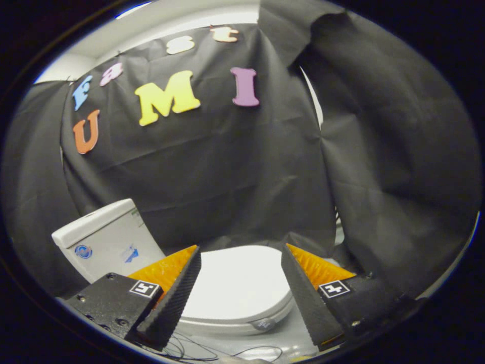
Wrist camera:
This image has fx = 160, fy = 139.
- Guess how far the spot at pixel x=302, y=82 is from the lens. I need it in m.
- 0.720 m
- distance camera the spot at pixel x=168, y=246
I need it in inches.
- 41.8 in
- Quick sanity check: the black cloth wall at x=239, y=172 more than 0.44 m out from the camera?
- yep
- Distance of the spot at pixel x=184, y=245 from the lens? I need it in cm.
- 107.9 cm
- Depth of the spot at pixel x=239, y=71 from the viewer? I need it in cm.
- 77.6 cm
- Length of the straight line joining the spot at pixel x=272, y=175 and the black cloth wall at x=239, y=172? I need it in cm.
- 20.6 cm
